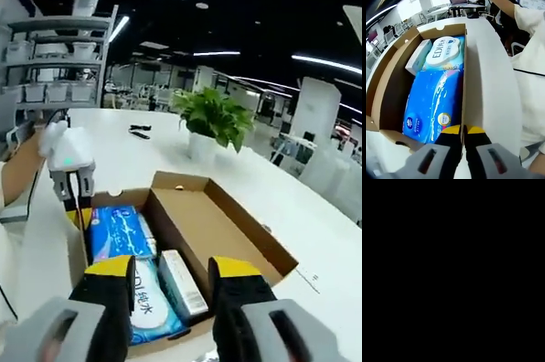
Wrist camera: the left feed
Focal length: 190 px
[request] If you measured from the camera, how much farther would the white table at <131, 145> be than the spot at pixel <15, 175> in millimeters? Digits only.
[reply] 588
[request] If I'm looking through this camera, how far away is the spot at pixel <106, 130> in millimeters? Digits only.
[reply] 1028
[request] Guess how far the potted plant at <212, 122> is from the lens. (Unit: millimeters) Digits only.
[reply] 728
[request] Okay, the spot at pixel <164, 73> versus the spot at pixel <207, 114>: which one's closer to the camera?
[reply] spot at pixel <207, 114>
